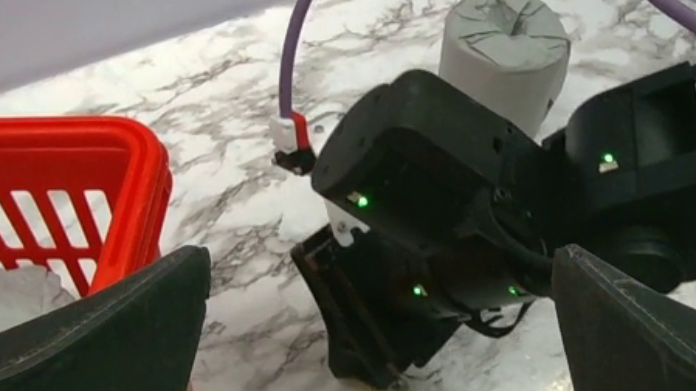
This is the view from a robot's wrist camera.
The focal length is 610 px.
Left or right: which way must the jaws travel to line up with the red basket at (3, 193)? left
what depth is the red basket at 27 centimetres
